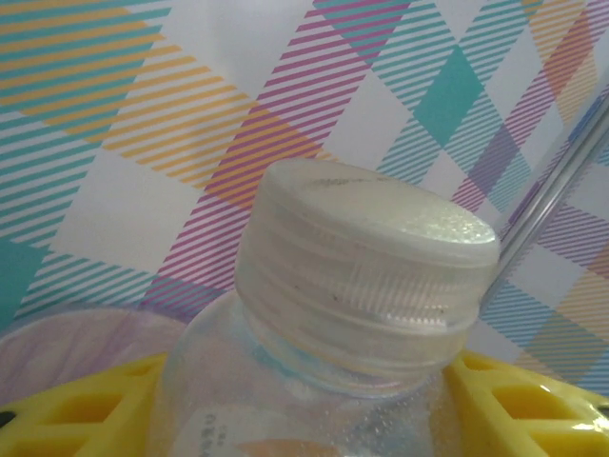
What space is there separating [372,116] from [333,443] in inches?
14.56

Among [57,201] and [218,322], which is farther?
[57,201]

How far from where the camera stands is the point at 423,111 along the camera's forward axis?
0.427m

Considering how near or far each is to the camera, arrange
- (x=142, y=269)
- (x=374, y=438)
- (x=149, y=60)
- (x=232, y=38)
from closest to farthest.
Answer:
(x=374, y=438), (x=149, y=60), (x=232, y=38), (x=142, y=269)

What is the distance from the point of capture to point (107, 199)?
280 mm

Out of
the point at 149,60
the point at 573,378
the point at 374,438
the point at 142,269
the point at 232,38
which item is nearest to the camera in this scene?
the point at 374,438

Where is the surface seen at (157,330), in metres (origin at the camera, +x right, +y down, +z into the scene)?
(-0.127, 0.090, 0.333)

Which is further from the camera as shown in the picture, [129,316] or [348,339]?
[129,316]

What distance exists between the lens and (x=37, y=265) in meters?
0.275

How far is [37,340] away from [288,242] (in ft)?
0.936

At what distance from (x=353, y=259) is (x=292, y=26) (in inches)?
11.30

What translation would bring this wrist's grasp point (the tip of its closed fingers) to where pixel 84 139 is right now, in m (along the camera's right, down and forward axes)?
(-0.148, -0.097, 0.160)

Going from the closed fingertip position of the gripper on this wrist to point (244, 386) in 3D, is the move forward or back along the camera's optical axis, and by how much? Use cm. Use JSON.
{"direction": "back", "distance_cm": 2.7}

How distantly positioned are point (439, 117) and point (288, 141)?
0.210m

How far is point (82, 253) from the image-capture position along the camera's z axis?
289 millimetres

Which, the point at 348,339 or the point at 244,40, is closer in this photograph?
the point at 348,339

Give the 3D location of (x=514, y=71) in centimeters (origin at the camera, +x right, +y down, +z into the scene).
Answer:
(28.2, -20.7, 48.4)

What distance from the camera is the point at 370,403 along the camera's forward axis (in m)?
0.067

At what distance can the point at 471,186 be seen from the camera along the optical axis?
1.831 ft

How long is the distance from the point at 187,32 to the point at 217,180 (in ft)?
0.378

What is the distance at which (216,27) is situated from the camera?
26.5 cm

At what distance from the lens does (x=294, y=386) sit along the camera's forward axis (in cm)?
6.7

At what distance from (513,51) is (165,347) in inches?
20.74

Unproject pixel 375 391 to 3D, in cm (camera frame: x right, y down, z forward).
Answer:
(1.4, 3.0, 6.8)

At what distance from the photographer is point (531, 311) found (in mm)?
670

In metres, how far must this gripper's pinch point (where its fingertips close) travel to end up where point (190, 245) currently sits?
0.267

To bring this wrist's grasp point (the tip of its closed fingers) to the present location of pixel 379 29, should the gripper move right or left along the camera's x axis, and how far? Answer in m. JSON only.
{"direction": "right", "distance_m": 0.073}
